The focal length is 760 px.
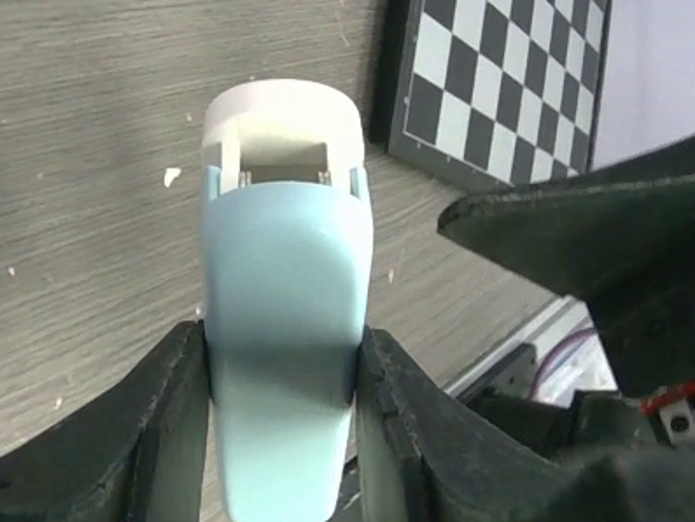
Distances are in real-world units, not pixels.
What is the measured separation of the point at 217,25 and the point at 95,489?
11.76 inches

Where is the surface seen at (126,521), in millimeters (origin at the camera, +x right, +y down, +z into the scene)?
(-24, 28, 80)

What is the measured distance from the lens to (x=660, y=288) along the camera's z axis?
243mm

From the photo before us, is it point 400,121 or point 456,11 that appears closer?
point 400,121

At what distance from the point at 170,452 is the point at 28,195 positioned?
195mm

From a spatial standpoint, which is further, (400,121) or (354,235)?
(400,121)

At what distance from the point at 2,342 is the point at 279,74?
0.185 meters

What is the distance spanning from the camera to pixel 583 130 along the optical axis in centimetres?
65.3

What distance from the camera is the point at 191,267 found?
1.105 ft

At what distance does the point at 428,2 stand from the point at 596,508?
1.407ft

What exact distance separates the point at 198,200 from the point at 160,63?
0.062 metres

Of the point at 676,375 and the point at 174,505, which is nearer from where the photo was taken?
the point at 174,505

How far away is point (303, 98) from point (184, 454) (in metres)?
0.063

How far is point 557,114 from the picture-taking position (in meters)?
0.607

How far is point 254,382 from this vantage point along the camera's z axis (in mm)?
136

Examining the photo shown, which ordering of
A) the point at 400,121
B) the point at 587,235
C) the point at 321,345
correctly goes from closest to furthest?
1. the point at 321,345
2. the point at 587,235
3. the point at 400,121

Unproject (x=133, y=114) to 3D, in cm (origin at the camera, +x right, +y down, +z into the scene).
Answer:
(-8.8, -6.0, 30.3)

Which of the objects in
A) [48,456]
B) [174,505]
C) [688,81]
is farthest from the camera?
[688,81]

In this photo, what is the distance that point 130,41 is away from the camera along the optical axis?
0.979 feet

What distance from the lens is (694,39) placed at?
689 millimetres

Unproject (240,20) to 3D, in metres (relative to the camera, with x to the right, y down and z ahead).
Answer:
(-0.050, -0.112, 0.347)

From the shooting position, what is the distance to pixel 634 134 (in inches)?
29.04

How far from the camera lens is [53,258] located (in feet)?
0.916
